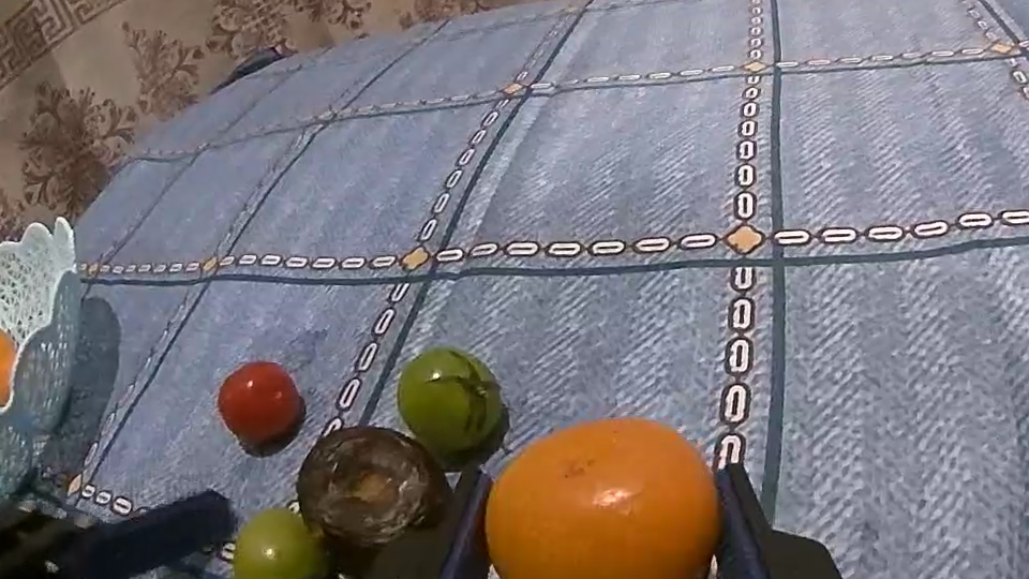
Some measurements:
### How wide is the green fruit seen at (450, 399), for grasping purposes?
0.030 meters

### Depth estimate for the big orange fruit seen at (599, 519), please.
0.100 meters

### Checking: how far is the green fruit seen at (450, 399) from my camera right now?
0.171 meters

